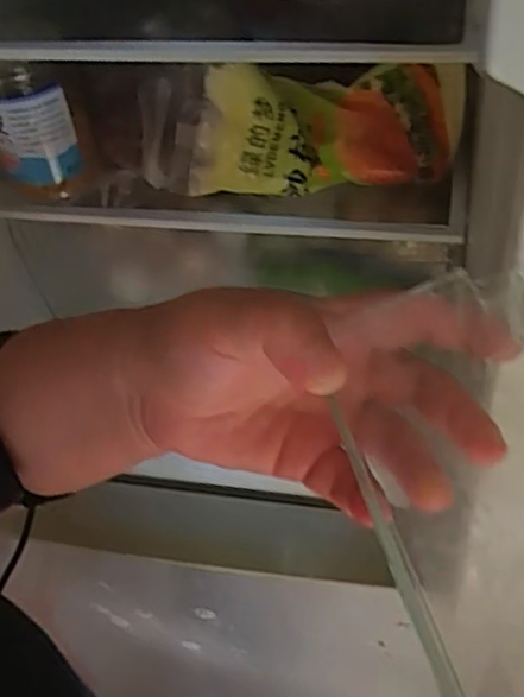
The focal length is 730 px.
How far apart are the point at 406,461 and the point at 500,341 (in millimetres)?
55

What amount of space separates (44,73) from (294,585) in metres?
0.470

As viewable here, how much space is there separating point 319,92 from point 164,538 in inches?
15.48

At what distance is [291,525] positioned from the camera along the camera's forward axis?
0.625m

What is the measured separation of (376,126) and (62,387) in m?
0.370

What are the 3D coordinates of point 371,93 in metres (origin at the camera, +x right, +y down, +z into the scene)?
(0.088, -0.205, 0.572)

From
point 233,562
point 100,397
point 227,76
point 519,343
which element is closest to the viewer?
point 519,343

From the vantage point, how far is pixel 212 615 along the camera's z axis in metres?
0.698

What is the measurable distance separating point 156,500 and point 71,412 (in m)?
0.370

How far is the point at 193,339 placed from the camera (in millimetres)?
252

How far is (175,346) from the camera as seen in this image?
258mm

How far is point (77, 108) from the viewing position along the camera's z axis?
0.601 meters

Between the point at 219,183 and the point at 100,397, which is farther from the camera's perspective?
the point at 219,183

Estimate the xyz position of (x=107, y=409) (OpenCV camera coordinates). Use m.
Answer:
(-0.062, 0.024, 0.298)

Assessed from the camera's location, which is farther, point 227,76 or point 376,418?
point 227,76

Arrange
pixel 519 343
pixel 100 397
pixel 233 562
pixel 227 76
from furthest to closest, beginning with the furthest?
pixel 233 562 > pixel 227 76 > pixel 100 397 > pixel 519 343

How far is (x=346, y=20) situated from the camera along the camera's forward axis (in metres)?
0.517

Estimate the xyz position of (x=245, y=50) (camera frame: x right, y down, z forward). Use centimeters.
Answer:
(-1.1, -19.1, 46.1)

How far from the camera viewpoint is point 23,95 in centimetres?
55.1

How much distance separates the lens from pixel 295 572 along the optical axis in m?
0.597

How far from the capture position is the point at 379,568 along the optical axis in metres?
0.583

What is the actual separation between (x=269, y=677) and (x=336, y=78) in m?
0.616

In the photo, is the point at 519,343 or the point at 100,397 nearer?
the point at 519,343
